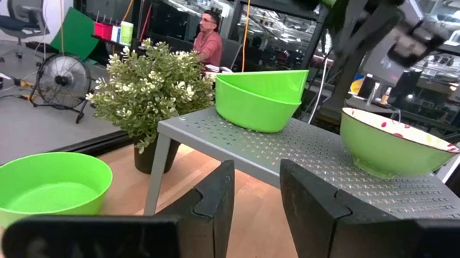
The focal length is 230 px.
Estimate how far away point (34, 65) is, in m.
3.26
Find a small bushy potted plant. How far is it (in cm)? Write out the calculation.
Position in the image: (157, 89)
Endpoints: (119, 126), (187, 52)
Size in pixels = √((187 - 119)² + (126 - 52)²) = 100 px
Real size ≈ 14.8 cm
Depth = focal length × real size / size in pixels = 230 × 14.8 / 100 = 34.0 cm
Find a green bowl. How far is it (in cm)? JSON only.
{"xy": [393, 149], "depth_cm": 22.4}
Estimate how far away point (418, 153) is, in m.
0.22
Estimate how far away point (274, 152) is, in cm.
24.3
